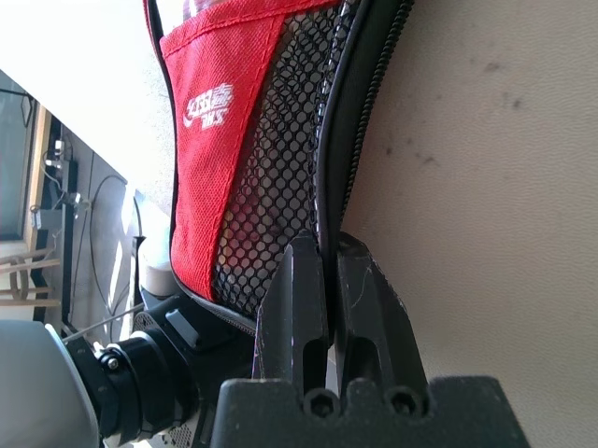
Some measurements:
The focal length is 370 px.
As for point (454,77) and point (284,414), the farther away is point (454,77).
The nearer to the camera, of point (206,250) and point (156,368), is point (206,250).
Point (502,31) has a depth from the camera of 4.7 in.
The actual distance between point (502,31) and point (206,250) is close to 5.1 in.
